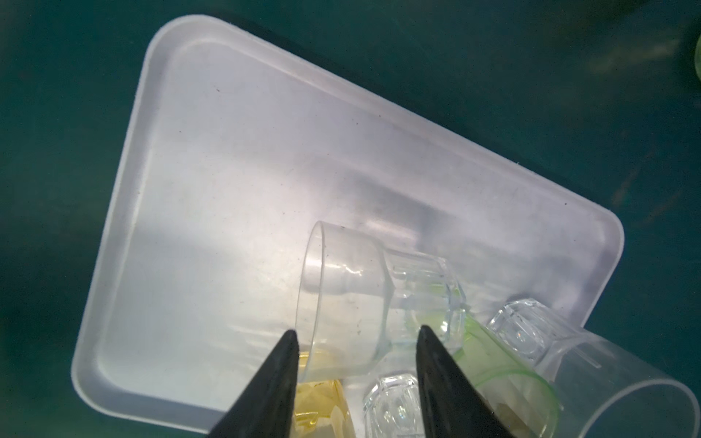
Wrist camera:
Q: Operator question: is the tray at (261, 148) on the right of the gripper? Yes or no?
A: No.
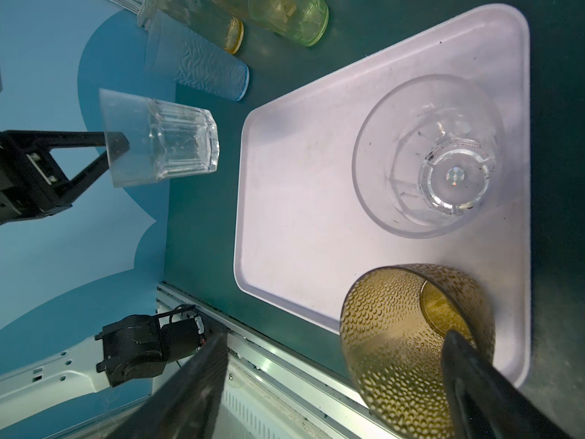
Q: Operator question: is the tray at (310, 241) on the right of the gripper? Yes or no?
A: No.
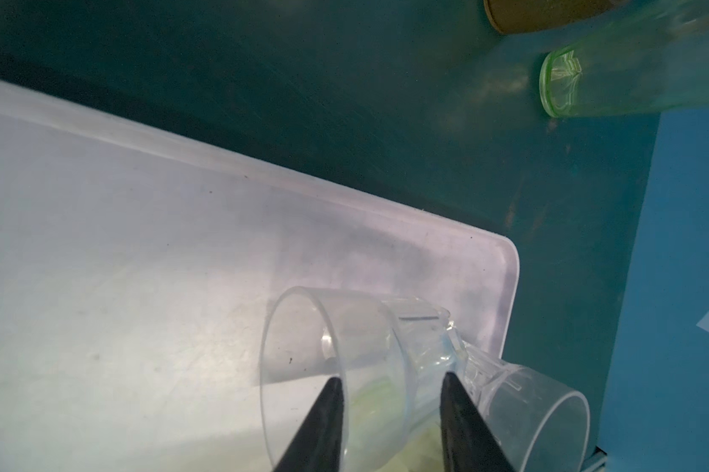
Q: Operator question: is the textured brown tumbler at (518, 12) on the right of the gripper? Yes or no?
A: Yes.
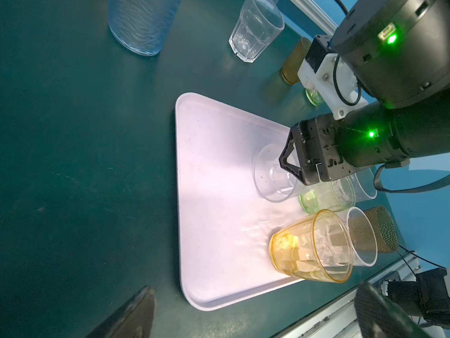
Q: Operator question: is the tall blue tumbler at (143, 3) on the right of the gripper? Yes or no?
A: No.
